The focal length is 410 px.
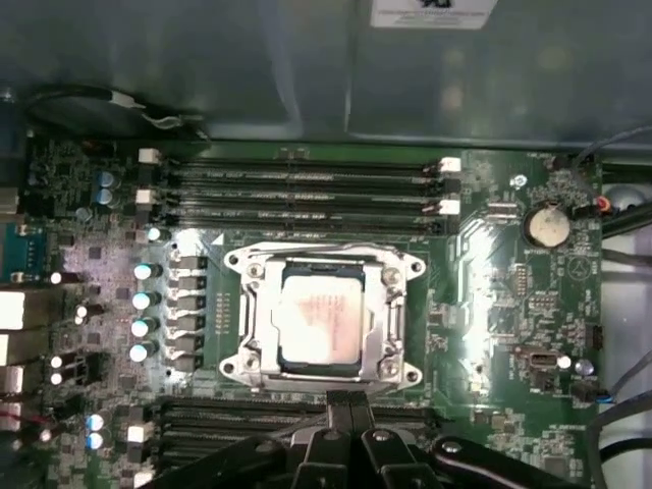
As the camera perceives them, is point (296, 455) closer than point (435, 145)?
Yes

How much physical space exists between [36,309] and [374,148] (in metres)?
0.18

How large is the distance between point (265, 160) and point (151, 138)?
6.3cm

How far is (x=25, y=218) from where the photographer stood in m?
0.21

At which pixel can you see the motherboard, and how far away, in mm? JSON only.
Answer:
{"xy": [509, 295], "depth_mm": 207}

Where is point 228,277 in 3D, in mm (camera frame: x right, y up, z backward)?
(-49, -15, -210)

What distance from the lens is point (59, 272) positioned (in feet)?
0.66

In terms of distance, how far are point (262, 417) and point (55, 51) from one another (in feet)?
0.58

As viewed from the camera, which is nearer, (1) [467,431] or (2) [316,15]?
(2) [316,15]

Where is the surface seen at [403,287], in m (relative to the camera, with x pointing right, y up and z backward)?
(0.040, -0.020, -0.203)

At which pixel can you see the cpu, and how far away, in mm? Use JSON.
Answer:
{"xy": [320, 320], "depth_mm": 200}

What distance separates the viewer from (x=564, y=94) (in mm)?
148

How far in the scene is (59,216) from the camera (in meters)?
0.21

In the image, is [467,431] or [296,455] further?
[467,431]

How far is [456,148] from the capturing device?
0.691 feet

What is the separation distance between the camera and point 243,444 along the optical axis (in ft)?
0.34

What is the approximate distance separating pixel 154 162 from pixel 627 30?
188 mm

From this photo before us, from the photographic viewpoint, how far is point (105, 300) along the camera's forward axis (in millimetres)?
211

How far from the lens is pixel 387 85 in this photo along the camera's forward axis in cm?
14.8
